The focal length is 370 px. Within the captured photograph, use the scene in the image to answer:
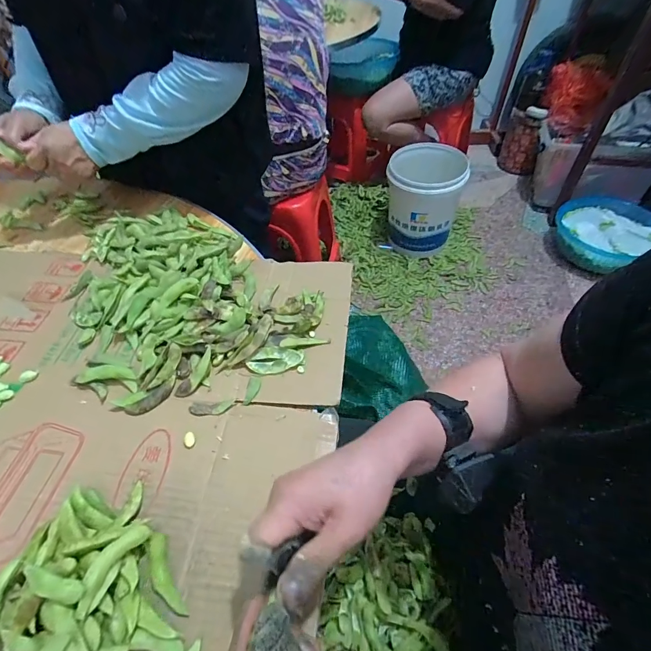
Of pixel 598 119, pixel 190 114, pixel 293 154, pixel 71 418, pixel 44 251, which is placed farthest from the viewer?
pixel 598 119

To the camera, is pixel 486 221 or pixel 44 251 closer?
pixel 44 251

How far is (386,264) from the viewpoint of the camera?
60.34 inches

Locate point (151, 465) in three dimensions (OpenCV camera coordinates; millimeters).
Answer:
(-170, 137, 366)

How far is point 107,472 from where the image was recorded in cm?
36.3

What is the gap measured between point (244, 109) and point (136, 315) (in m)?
0.487

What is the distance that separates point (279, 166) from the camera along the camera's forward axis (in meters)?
1.030

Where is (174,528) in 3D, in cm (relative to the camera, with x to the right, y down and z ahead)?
(-13.2, 17.8, 32.7)

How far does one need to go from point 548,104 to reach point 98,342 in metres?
2.037

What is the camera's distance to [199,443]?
377 mm

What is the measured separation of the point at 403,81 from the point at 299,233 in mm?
773

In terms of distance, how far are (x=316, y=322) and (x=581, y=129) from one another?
181.4 centimetres

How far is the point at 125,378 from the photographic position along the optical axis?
0.420 m

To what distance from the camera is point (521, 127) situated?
1.851 meters

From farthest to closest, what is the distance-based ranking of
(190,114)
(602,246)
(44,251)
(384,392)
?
1. (602,246)
2. (384,392)
3. (44,251)
4. (190,114)

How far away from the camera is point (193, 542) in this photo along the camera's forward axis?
321 mm

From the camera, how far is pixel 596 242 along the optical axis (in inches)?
55.14

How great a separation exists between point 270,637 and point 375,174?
6.174ft

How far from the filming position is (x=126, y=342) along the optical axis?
0.459m

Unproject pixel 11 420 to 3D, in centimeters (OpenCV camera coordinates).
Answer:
(-33.4, 10.1, 39.7)

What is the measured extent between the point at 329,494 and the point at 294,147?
965 millimetres

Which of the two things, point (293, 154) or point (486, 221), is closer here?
point (293, 154)
